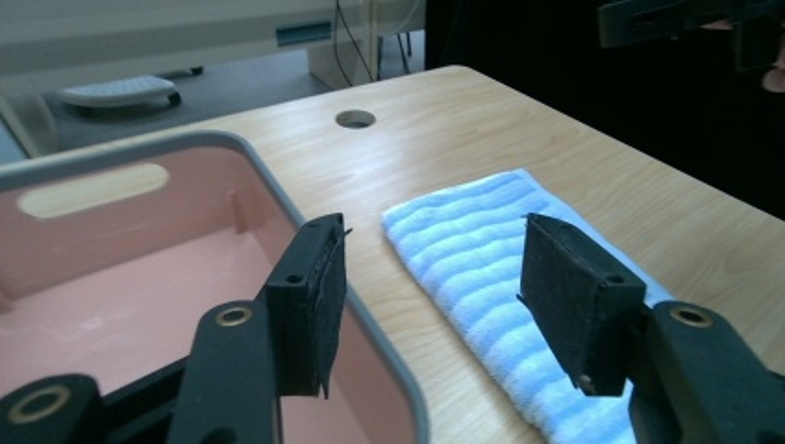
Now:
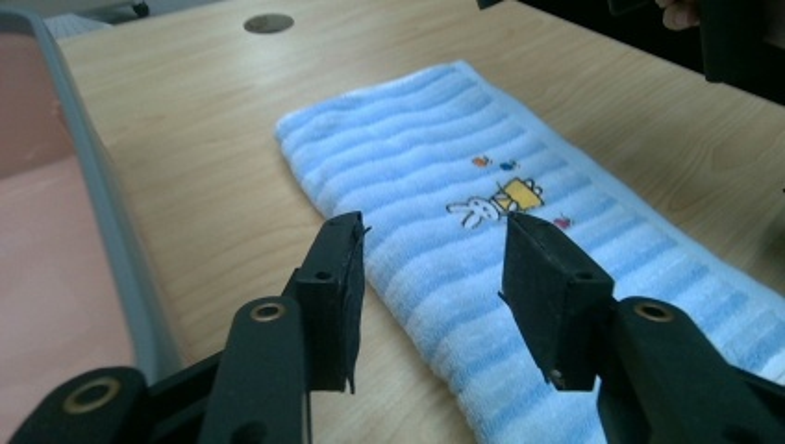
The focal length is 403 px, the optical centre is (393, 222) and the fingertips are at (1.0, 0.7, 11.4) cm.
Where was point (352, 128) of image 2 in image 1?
[443, 221]
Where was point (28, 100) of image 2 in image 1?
[213, 190]
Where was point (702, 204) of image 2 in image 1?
[719, 300]
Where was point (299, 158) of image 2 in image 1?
[405, 244]
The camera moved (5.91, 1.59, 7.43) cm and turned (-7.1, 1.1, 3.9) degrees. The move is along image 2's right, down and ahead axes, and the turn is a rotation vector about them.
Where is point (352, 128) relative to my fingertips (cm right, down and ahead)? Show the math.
Same point in image 1: (443, 221)
Lens distortion: small
Without the rotation = (443, 221) rotated by (7.1, -1.1, -3.9) degrees = (434, 168)
Parallax in x = 434 - 352 = 82 px
Pixels from centre = 434 - 393 = 41 px
Depth = (focal length × move right - pixels from centre × move ahead) / parallax = (403 × 5.91 - 41 × 7.43) / 82 = (2381.73 - 304.63) / 82 = 2077.1 / 82 = 25.3 cm
Right of the camera = (x - centre x) × depth / focal length = (352 - 393) × 25.3 / 403 = -2.6 cm
Down from the camera = (y - centre y) × depth / focal length = (128 - 222) × 25.3 / 403 = -5.9 cm
Offset = (right, down, depth) - fingertips = (-2.6, -5.9, 25.3) - (1.0, 0.7, 11.4) = (-3.6, -6.6, 13.9) cm
Would the fingertips close on that exact spot? no
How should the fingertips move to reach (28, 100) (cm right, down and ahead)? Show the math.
Same point in image 1: (213, 190)
Lens distortion: small
Without the rotation = (213, 190) rotated by (7.1, -1.1, -3.9) degrees = (197, 152)
Parallax in x = 197 - 28 = 169 px
Pixels from centre = 197 - 393 = -196 px
Depth = (focal length × move right - pixels from centre × move ahead) / parallax = (403 × 5.91 - (-196) × 7.43) / 169 = (2381.73 - (-1456.28)) / 169 = 3838.01 / 169 = 22.7 cm
Right of the camera = (x - centre x) × depth / focal length = (28 - 393) × 22.7 / 403 = -20.6 cm
Down from the camera = (y - centre y) × depth / focal length = (100 - 222) × 22.7 / 403 = -6.9 cm
Offset = (right, down, depth) - fingertips = (-20.6, -6.9, 22.7) - (1.0, 0.7, 11.4) = (-21.6, -7.6, 11.3) cm
Would the fingertips close on that exact spot? no
